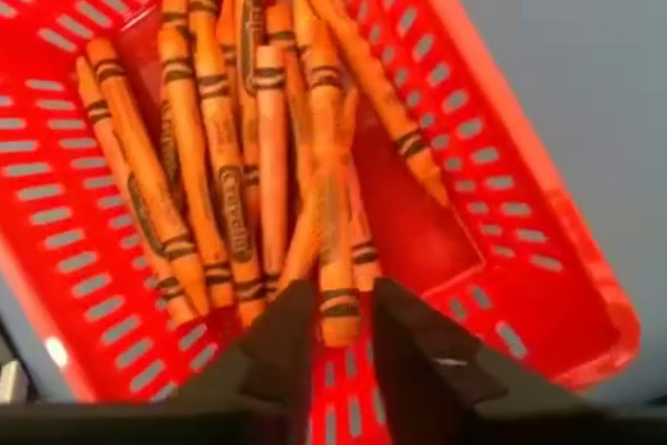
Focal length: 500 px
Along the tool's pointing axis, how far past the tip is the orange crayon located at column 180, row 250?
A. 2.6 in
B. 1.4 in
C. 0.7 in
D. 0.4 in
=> B
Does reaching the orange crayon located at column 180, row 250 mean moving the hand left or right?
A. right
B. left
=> B
